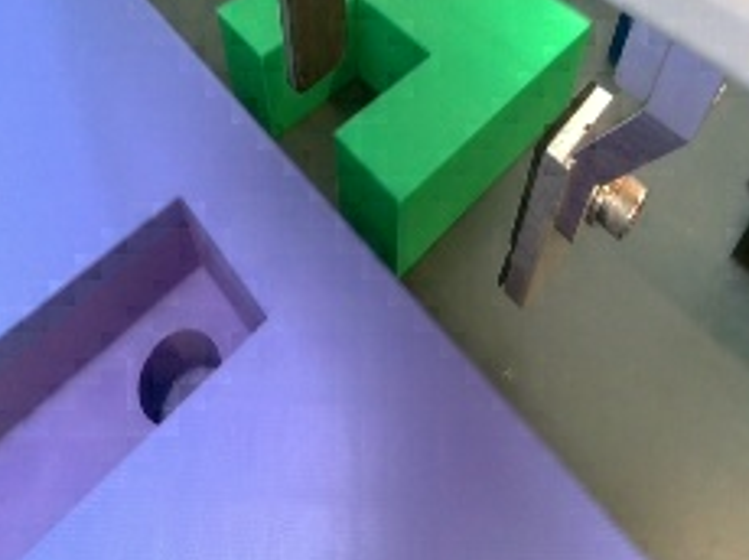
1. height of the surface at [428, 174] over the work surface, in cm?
3.0 cm.
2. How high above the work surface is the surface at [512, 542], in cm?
5.4 cm.
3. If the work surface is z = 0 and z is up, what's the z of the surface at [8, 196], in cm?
5.4 cm.
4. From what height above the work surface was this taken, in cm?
14.0 cm.
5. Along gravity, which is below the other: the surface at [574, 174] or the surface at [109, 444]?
The surface at [109, 444].
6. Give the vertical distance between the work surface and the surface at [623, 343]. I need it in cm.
0.0 cm.
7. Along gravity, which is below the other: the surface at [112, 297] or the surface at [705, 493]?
The surface at [705, 493].
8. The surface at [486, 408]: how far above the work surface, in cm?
5.4 cm.
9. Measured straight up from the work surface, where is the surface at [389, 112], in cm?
2.9 cm.
